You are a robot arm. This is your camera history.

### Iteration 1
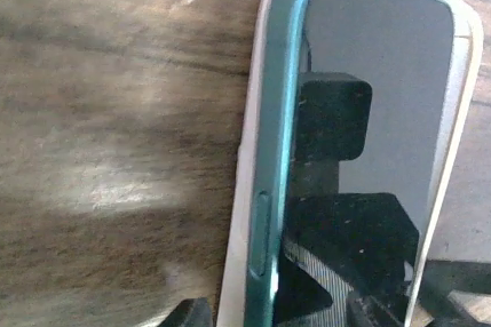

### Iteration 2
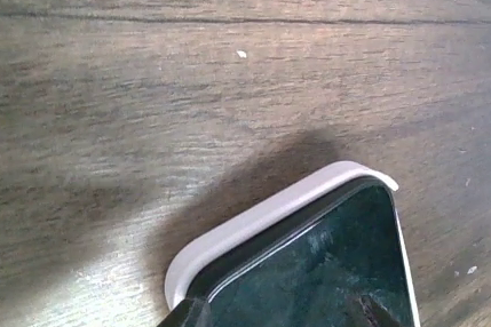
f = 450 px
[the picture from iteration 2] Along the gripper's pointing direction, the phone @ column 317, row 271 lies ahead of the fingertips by 3.2 cm.
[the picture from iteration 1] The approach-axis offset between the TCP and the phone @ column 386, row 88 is 3.4 cm.
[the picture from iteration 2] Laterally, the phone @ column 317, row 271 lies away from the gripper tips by 1.1 cm right.
